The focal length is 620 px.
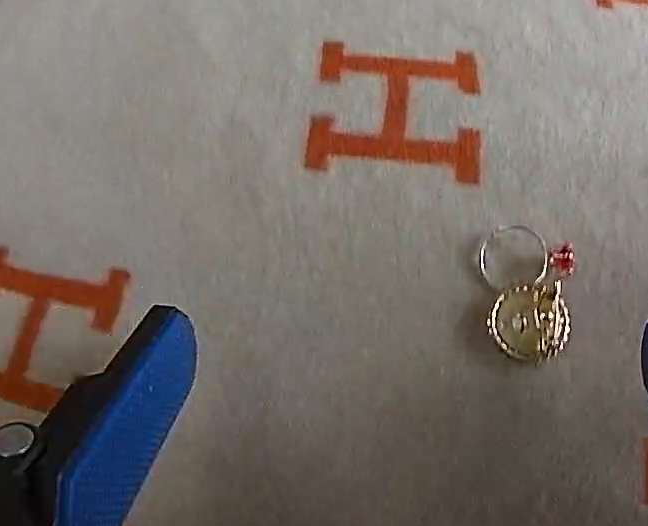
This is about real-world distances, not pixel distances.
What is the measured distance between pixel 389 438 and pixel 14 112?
14.6 centimetres

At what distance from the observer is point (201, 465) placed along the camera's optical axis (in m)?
0.131

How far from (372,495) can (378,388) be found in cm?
2.4

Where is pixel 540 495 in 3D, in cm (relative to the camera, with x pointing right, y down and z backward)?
(4.4, 5.2, -12.1)

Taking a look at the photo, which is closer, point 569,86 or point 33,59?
point 569,86

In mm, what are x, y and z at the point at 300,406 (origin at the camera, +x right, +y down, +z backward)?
(-6, 32, -134)

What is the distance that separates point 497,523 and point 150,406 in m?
0.075

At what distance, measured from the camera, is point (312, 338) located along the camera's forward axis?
14.0 cm

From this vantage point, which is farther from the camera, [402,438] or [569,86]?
[569,86]

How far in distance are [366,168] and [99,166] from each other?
0.074 meters

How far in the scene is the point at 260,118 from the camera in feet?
0.539

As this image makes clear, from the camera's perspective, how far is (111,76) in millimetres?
176

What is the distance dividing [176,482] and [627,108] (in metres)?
0.153

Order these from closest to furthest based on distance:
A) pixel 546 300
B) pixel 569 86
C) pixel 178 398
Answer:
pixel 178 398 < pixel 546 300 < pixel 569 86

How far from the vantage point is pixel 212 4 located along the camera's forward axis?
0.184 m

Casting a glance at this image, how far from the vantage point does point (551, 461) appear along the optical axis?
124 millimetres

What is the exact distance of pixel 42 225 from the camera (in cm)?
15.8

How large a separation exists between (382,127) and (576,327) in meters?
0.072

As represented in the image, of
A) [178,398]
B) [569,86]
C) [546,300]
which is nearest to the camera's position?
[178,398]

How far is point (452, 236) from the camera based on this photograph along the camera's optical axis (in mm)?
147

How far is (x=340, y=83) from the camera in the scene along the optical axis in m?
0.167

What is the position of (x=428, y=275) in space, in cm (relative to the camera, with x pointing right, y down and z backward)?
(2.4, 0.3, -14.3)

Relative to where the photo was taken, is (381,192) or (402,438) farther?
(381,192)
